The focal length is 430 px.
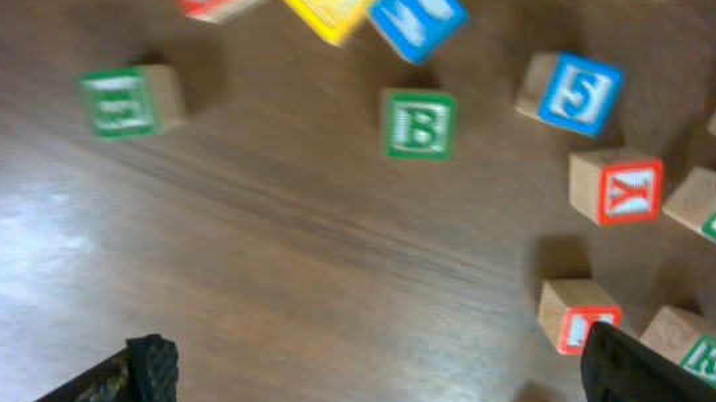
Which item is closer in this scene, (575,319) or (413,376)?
(575,319)

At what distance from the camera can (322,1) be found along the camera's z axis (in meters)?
0.184

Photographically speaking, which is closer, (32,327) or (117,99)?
(117,99)

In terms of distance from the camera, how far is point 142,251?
10.06 inches

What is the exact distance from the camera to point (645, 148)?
22.9 cm

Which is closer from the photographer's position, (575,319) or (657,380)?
(657,380)

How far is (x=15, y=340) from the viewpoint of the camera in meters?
0.277

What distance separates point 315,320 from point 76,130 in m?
0.172

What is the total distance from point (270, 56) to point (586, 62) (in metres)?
0.149

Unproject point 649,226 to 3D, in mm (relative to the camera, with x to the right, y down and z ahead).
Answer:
(169, 15, 244)

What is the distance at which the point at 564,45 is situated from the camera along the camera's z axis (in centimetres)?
21.4

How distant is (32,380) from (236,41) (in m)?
0.264

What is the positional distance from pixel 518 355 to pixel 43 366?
1.023 ft

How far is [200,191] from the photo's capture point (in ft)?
0.796

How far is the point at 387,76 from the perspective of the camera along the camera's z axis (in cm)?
22.1

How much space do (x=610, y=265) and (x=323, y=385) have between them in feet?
0.643

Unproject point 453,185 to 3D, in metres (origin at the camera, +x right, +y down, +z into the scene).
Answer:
(0.053, -0.009, 0.238)

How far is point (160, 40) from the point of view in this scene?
21.7 centimetres

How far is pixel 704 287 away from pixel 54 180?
0.388 m

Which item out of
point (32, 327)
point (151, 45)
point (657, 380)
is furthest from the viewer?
point (32, 327)

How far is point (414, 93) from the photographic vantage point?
19.5 cm

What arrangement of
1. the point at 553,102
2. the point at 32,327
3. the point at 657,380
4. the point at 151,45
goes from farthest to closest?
the point at 32,327 → the point at 151,45 → the point at 553,102 → the point at 657,380

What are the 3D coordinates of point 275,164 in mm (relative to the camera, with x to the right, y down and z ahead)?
(-45, -20, 237)
